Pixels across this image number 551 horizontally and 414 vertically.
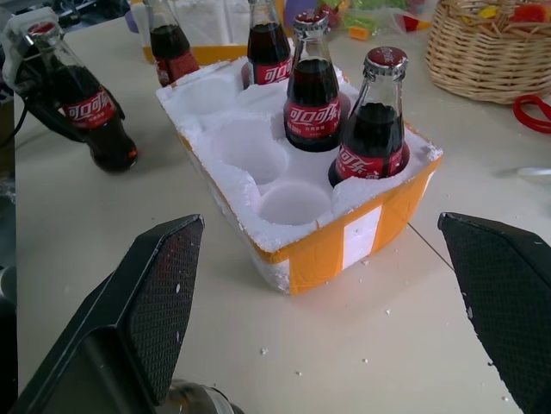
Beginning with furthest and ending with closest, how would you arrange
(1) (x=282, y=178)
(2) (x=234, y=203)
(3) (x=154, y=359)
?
(1) (x=282, y=178)
(2) (x=234, y=203)
(3) (x=154, y=359)

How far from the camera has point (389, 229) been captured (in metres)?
0.306

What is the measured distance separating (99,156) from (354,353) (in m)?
0.360

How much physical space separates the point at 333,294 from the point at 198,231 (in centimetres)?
23.9

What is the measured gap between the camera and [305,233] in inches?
9.16

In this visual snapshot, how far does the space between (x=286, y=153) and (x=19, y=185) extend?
0.367 meters

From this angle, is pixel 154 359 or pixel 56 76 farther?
pixel 56 76

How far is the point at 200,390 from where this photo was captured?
18.1 centimetres

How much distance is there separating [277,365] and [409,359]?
0.346 ft

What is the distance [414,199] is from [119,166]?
1.133ft

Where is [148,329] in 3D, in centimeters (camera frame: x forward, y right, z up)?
(6.3, -2.3, -2.3)

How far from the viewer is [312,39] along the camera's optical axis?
0.264m

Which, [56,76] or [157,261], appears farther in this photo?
[56,76]

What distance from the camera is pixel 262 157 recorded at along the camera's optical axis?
0.326 metres

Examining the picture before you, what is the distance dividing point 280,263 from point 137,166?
286 millimetres

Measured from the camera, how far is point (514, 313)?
0.070 meters

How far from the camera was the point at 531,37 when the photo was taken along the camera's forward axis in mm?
394

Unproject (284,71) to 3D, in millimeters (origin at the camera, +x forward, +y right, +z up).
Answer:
(362, 13, 144)

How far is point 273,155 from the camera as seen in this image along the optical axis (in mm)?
328

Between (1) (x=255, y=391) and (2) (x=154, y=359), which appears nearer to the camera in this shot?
(2) (x=154, y=359)

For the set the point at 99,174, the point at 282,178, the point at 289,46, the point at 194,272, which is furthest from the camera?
the point at 99,174

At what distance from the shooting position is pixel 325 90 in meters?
0.291

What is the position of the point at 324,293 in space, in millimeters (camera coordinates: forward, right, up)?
(312, 47, -80)
